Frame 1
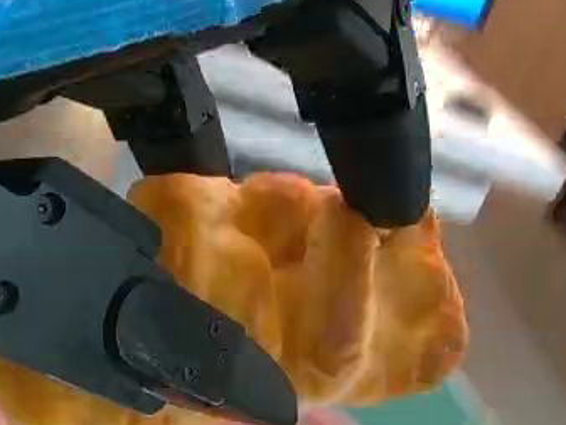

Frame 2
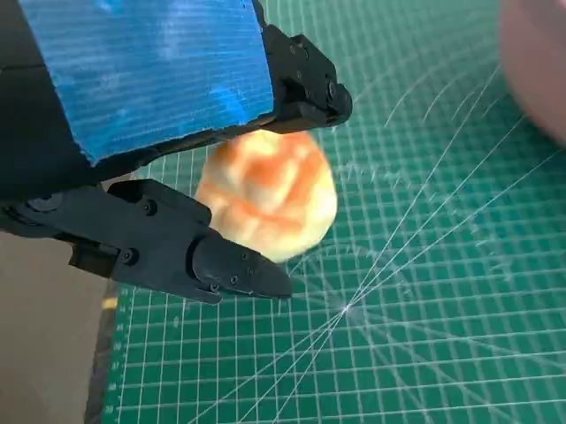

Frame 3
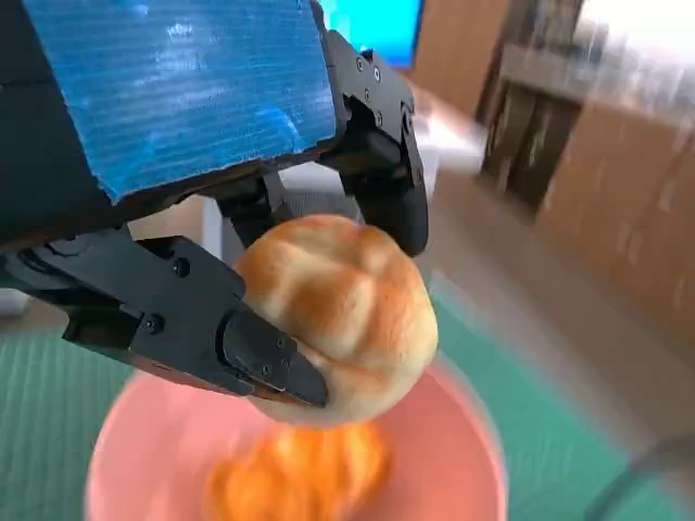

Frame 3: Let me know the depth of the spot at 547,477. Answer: 32.6 cm
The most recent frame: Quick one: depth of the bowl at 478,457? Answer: 21.9 cm
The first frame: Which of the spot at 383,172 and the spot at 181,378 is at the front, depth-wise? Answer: the spot at 181,378
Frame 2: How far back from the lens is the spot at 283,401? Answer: 16.3 cm
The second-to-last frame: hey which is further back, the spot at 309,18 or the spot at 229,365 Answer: the spot at 309,18
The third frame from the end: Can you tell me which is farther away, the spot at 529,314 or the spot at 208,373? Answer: the spot at 529,314
